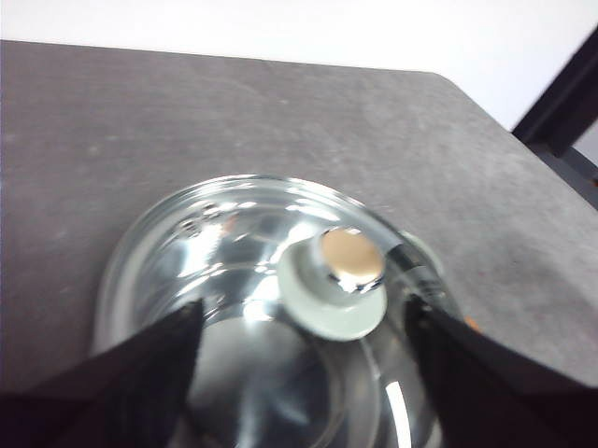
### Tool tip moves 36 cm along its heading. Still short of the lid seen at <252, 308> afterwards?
no

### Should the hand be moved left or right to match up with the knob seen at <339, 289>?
right

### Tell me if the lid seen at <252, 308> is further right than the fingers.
no

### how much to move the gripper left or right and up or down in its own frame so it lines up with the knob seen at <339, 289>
1.6 cm right and 3.8 cm down

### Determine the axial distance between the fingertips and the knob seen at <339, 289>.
9.0 cm

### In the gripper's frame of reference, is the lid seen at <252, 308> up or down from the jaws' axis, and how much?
11.8 cm down

